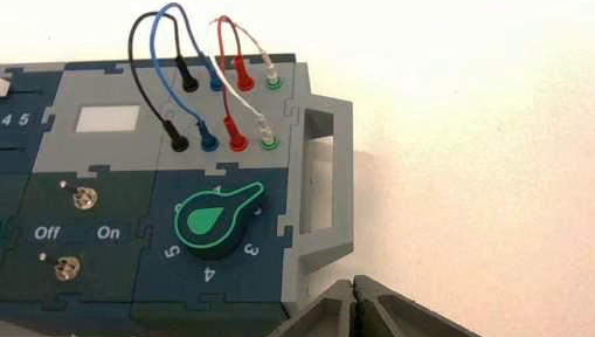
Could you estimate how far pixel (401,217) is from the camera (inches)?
15.5 inches
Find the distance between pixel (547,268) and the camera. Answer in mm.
355 millimeters
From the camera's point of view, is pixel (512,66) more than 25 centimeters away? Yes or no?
Yes
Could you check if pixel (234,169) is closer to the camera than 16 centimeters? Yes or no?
No
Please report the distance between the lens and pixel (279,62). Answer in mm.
414 millimeters
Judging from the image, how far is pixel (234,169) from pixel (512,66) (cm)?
28.2 centimeters
